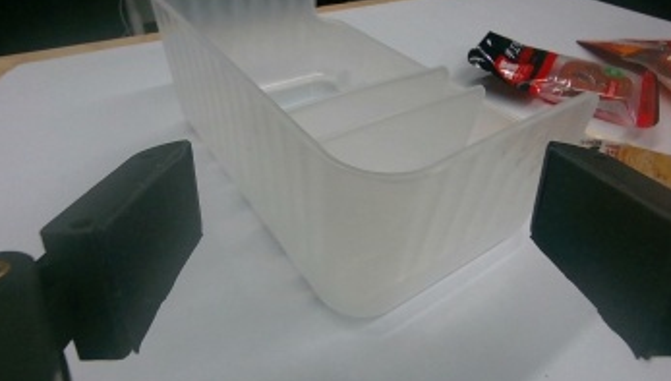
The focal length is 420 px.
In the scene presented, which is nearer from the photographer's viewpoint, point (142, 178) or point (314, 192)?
point (142, 178)

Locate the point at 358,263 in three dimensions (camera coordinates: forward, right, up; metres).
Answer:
(0.152, 0.008, -0.026)

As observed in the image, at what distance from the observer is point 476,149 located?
13.1cm

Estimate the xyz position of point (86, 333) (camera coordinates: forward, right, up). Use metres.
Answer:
(0.070, -0.041, -0.024)

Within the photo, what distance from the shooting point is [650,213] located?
0.071 meters

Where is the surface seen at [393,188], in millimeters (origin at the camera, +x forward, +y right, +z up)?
(120, 17, 1)

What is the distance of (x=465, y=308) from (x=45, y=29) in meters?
2.136

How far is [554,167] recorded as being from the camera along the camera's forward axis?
94 mm

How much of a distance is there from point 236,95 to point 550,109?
123 mm

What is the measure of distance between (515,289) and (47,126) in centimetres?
31.6

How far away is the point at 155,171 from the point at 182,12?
9.17 inches

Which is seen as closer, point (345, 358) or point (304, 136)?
point (304, 136)

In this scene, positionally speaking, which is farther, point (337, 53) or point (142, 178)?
point (337, 53)

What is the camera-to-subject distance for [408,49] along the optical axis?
0.426 m

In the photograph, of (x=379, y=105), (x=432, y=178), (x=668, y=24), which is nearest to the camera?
(x=432, y=178)

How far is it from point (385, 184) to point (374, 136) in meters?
0.085

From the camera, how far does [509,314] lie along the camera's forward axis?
0.193 m

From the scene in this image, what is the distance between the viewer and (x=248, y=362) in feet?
0.557

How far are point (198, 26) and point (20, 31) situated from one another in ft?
6.289

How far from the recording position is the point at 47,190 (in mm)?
243

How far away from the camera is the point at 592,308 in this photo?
197 mm

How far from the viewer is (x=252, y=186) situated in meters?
0.210

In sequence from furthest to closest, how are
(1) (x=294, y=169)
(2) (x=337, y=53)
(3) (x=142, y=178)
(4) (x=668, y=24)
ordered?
(4) (x=668, y=24)
(2) (x=337, y=53)
(1) (x=294, y=169)
(3) (x=142, y=178)
